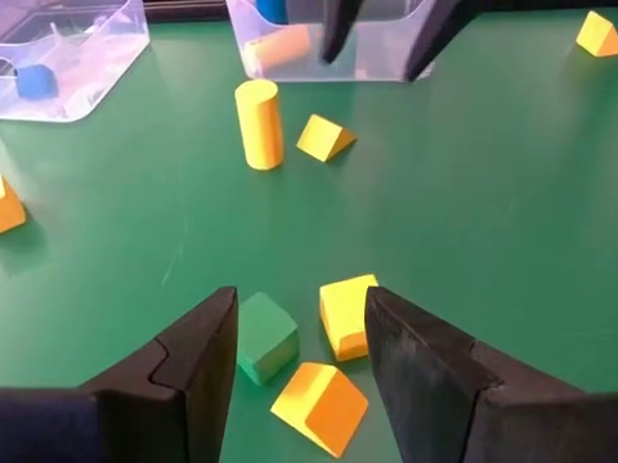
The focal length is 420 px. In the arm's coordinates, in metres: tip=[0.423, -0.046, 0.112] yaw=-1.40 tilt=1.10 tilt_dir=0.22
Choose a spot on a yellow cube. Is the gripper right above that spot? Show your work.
Yellow cube: at (344, 293)
Where the gripper would land: (316, 433)
Error right in the image ≈ 0.020 m
Error up in the image ≈ 0.062 m
Image right, in the arm's axes = (cos(yaw), sin(yaw)) = (cos(-1.40), sin(-1.40)) = (0.170, -0.985)
Image up, in the arm's axes = (-sin(yaw), cos(yaw)) = (0.985, 0.170)
Move = error right · image right + error up · image up = 0.020 · (0.170, -0.985) + 0.062 · (0.985, 0.170) = (0.064, -0.009) m
Goal = tip + move = (0.423, -0.046) + (0.064, -0.009) = (0.487, -0.055) m
Distance to move = √(0.064² + (-0.009)²) = 0.065 m
Lined up (within 0.02 m)? 0.065 ≥ 0.02, so no
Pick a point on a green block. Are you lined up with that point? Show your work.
Green block: at (269, 338)
Where the gripper would land: (316, 433)
Error right in the image ≈ -0.019 m
Error up in the image ≈ 0.039 m
Image right, in the arm's axes = (cos(yaw), sin(yaw)) = (cos(-1.40), sin(-1.40)) = (0.170, -0.985)
Image up, in the arm's axes = (-sin(yaw), cos(yaw)) = (0.985, 0.170)
Move = error right · image right + error up · image up = -0.019 · (0.170, -0.985) + 0.039 · (0.985, 0.170) = (0.035, 0.025) m
Goal = tip + move = (0.423, -0.046) + (0.035, 0.025) = (0.458, -0.021) m
Distance to move = √(0.035² + 0.025²) = 0.043 m
Lined up (within 0.02 m)? 0.043 ≥ 0.02, so no
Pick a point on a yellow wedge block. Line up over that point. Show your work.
Yellow wedge block: at (321, 404)
Where the gripper would land: (316, 433)
Error right in the image ≈ 0.003 m
Error up in the image ≈ 0.012 m
Image right, in the arm's axes = (cos(yaw), sin(yaw)) = (cos(-1.40), sin(-1.40)) = (0.170, -0.985)
Image up, in the arm's axes = (-sin(yaw), cos(yaw)) = (0.985, 0.170)
Move = error right · image right + error up · image up = 0.003 · (0.170, -0.985) + 0.012 · (0.985, 0.170) = (0.012, -0.001) m
Goal = tip + move = (0.423, -0.046) + (0.012, -0.001) = (0.435, -0.047) m
Distance to move = √(0.012² + (-0.001)²) = 0.012 m
Lined up already (within 0.02 m)? 0.012 < 0.02, so yes
